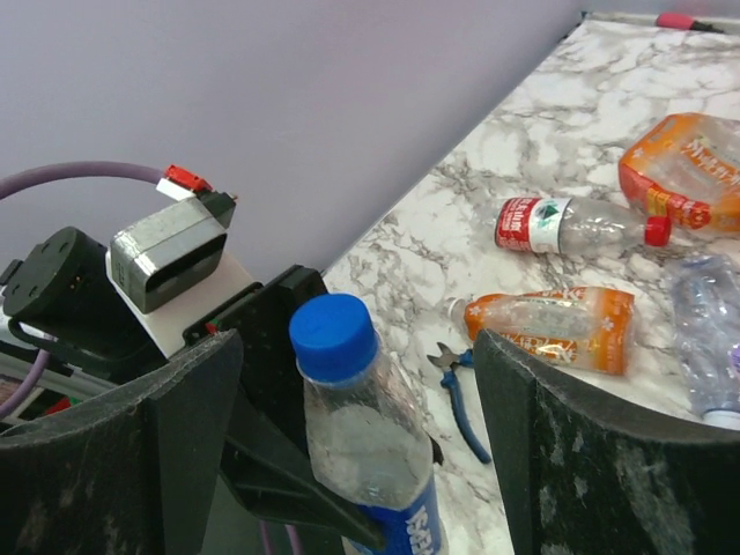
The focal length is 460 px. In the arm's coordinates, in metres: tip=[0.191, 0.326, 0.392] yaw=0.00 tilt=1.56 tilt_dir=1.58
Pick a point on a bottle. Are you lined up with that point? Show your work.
Bottle: pixel (368, 439)
Where the gripper would land if lowered straight down: (356, 341)
Gap right in the picture ≈ -0.021 m, after correcting for the viewing angle (in raw pixels, the point is right of the landing spot)
Gap up in the picture ≈ -0.016 m
Picture right, in the arm's axes = (cos(yaw), sin(yaw)) = (cos(0.00), sin(0.00)) = (1.000, 0.000)
Picture up, in the arm's axes = (-sin(yaw), cos(yaw)) = (0.000, 1.000)
Move = gap right × picture right + gap up × picture up = -0.021 × (1.000, 0.000) + (-0.016) × (0.000, 1.000) = (-0.021, -0.016) m
Target = tip + move = (0.191, 0.326) + (-0.021, -0.016) = (0.170, 0.310) m
Distance to move = √((-0.021)² + (-0.016)²) = 0.026 m
Lined up (within 0.02 m)? 0.026 ≥ 0.02, so no
